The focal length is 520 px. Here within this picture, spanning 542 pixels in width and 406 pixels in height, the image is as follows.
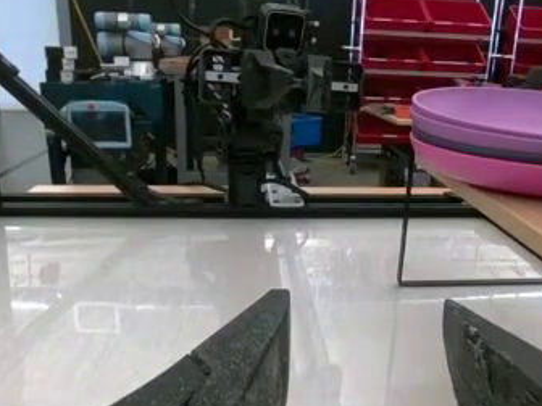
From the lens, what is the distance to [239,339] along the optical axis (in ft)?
0.266

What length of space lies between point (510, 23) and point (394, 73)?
99.7 centimetres

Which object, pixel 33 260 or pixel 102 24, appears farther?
pixel 102 24

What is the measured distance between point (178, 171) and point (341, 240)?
7.856ft

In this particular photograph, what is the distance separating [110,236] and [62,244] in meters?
0.056

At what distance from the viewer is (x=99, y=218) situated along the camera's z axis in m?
0.731

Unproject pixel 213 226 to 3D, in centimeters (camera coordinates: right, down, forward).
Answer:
(-7.5, 3.2, 70.9)

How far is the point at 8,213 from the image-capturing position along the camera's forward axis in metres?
0.734

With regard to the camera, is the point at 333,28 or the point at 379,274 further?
the point at 333,28

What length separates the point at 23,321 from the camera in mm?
467

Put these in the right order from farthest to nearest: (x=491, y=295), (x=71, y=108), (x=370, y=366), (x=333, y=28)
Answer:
(x=333, y=28) > (x=71, y=108) > (x=491, y=295) > (x=370, y=366)

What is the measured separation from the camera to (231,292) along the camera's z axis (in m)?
0.525

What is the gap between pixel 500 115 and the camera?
0.435m

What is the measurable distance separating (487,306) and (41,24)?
4295 millimetres

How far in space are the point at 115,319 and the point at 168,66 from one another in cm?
238.8

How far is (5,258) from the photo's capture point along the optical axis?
59.6cm

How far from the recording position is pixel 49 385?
1.251 ft

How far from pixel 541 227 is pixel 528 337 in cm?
20.1

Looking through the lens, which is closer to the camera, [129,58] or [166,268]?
[166,268]

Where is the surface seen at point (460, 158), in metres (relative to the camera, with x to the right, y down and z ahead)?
(0.130, -0.030, 0.350)

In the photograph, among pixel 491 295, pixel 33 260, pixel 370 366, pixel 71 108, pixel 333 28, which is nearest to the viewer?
pixel 370 366

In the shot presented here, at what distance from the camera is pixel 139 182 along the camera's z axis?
736mm

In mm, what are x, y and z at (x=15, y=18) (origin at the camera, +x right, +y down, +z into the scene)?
(-1887, -1369, 4047)
